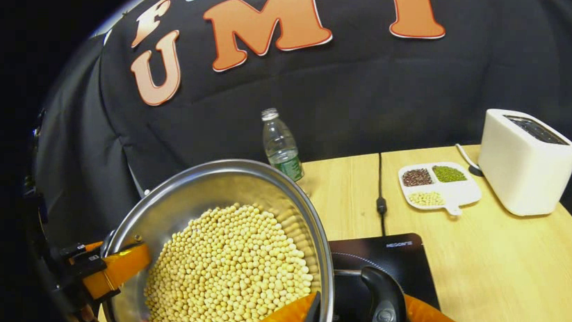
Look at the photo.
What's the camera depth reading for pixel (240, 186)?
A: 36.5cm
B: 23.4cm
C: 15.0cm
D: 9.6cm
B

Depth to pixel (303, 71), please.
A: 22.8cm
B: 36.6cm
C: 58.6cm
C

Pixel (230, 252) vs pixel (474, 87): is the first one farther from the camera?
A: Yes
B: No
B

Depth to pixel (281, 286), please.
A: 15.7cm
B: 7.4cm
A

